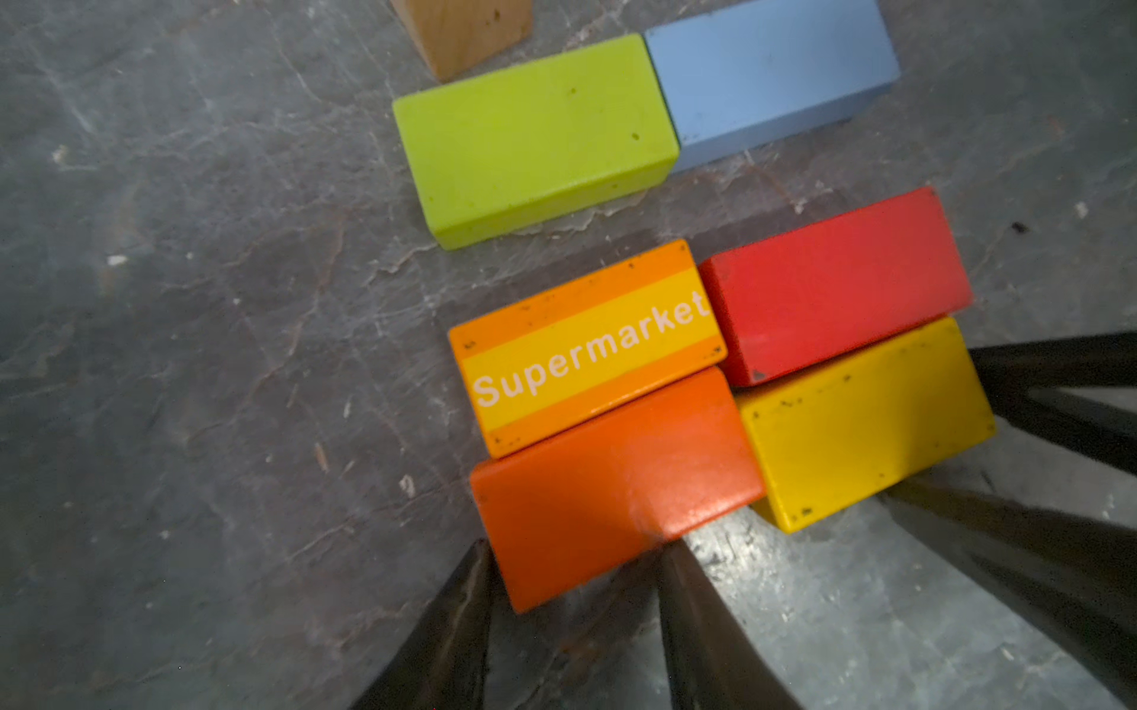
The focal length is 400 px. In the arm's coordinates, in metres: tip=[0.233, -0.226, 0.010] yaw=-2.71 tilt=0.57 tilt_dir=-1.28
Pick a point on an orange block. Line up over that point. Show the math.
Orange block: at (614, 485)
Where the gripper would land: (573, 568)
Offset right in the image ≈ 0.008 m
Offset up in the image ≈ 0.020 m
Image right, in the arm's axes = (cos(yaw), sin(yaw)) = (cos(-2.71), sin(-2.71)) = (-0.908, -0.418)
Image up, in the arm's axes = (-sin(yaw), cos(yaw)) = (0.418, -0.908)
Move = offset right × image right + offset up × image up = 0.008 × (-0.908, -0.418) + 0.020 × (0.418, -0.908) = (0.001, -0.022) m
Goal = tip + move = (0.233, -0.226) + (0.001, -0.022) = (0.234, -0.248) m
Distance to move = √(0.001² + (-0.022)²) = 0.022 m
Lined up before moving (within 0.02 m)? 0.022 ≥ 0.02, so no
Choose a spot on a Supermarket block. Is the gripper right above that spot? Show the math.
Supermarket block: at (588, 347)
Where the gripper would land: (573, 568)
Offset right in the image ≈ 0.002 m
Offset up in the image ≈ 0.048 m
Image right, in the arm's axes = (cos(yaw), sin(yaw)) = (cos(-2.71), sin(-2.71)) = (-0.908, -0.418)
Image up, in the arm's axes = (-sin(yaw), cos(yaw)) = (0.418, -0.908)
Move = offset right × image right + offset up × image up = 0.002 × (-0.908, -0.418) + 0.048 × (0.418, -0.908) = (0.018, -0.044) m
Goal = tip + move = (0.233, -0.226) + (0.018, -0.044) = (0.251, -0.270) m
Distance to move = √(0.018² + (-0.044)²) = 0.048 m
Lined up (within 0.02 m)? 0.048 ≥ 0.02, so no
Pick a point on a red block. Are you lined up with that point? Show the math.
Red block: at (836, 283)
Where the gripper would land: (573, 568)
Offset right in the image ≈ 0.062 m
Offset up in the image ≈ 0.063 m
Image right, in the arm's axes = (cos(yaw), sin(yaw)) = (cos(-2.71), sin(-2.71)) = (-0.908, -0.418)
Image up, in the arm's axes = (-sin(yaw), cos(yaw)) = (0.418, -0.908)
Move = offset right × image right + offset up × image up = 0.062 × (-0.908, -0.418) + 0.063 × (0.418, -0.908) = (-0.030, -0.083) m
Goal = tip + move = (0.233, -0.226) + (-0.030, -0.083) = (0.203, -0.309) m
Distance to move = √((-0.030)² + (-0.083)²) = 0.088 m
Lined up (within 0.02 m)? 0.088 ≥ 0.02, so no
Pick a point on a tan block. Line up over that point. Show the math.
Tan block: at (466, 31)
Where the gripper would land: (573, 568)
Offset right in the image ≈ -0.025 m
Offset up in the image ≈ 0.120 m
Image right, in the arm's axes = (cos(yaw), sin(yaw)) = (cos(-2.71), sin(-2.71)) = (-0.908, -0.418)
Image up, in the arm's axes = (-sin(yaw), cos(yaw)) = (0.418, -0.908)
Move = offset right × image right + offset up × image up = -0.025 × (-0.908, -0.418) + 0.120 × (0.418, -0.908) = (0.073, -0.099) m
Goal = tip + move = (0.233, -0.226) + (0.073, -0.099) = (0.306, -0.325) m
Distance to move = √(0.073² + (-0.099)²) = 0.123 m
Lined up before moving (within 0.02 m)? 0.123 ≥ 0.02, so no
